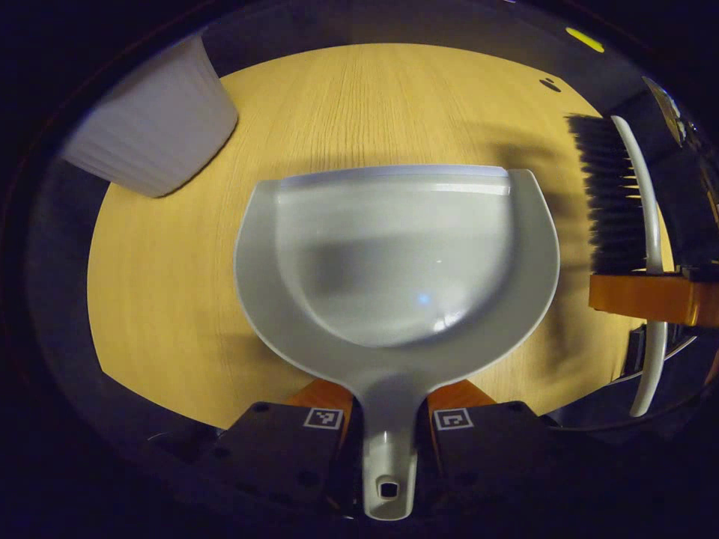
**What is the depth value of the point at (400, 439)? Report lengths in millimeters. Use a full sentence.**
Along the camera's viewing axis, the point at (400, 439) is 82mm out.

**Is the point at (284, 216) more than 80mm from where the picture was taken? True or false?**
True.

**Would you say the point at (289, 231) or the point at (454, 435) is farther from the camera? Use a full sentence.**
In this photo, of the point at (289, 231) and the point at (454, 435), the more distant one is the point at (289, 231).

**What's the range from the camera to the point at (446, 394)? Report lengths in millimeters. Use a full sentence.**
The estimated depth of the point at (446, 394) from the camera is 89mm.

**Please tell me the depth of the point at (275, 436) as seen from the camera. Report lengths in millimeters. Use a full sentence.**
From the viewpoint of this photo, the point at (275, 436) is 59mm away.

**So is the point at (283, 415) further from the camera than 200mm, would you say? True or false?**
False.

